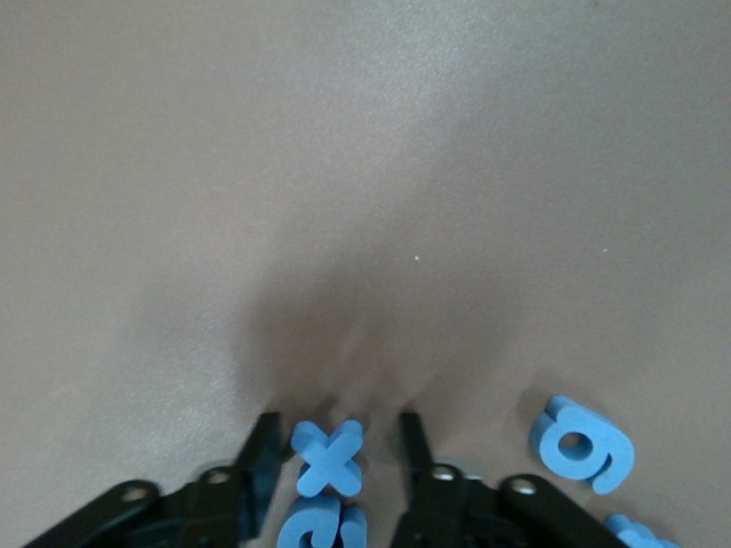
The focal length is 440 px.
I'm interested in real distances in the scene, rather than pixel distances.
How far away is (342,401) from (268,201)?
0.07 meters

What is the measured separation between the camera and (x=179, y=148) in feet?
0.47

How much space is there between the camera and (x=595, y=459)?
0.15m

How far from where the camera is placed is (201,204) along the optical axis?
145mm

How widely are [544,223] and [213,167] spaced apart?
0.11 m

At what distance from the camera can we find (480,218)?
0.14m

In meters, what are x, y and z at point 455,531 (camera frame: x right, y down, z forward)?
(0.017, 0.051, 0.087)

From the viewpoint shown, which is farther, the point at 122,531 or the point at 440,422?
the point at 440,422

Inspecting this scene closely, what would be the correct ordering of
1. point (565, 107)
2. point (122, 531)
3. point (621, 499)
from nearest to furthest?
point (122, 531) < point (565, 107) < point (621, 499)

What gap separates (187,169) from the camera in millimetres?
143

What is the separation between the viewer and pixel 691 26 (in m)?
0.13

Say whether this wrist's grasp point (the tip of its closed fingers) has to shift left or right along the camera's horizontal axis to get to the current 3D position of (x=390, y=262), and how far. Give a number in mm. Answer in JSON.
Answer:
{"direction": "right", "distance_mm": 18}

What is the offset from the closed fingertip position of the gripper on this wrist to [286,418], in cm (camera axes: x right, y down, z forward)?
(-1.8, -0.9, -0.7)

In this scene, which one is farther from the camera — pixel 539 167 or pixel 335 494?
pixel 335 494

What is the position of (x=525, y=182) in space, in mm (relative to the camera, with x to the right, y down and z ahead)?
(51, -30, 142)

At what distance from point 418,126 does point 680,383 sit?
126 millimetres

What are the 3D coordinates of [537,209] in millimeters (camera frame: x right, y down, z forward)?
(55, -22, 143)

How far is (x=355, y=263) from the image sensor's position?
0.483ft

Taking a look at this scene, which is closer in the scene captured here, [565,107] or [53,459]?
[565,107]

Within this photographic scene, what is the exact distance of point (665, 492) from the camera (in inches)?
6.25

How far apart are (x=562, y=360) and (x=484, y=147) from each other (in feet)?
0.25

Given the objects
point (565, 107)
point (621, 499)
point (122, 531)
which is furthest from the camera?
point (621, 499)

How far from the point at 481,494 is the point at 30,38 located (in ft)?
0.62

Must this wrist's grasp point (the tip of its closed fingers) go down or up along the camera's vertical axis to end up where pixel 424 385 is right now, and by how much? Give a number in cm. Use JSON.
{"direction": "up", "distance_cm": 2.2}

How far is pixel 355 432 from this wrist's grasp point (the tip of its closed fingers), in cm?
1.5

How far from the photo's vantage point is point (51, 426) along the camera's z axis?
15.9 cm
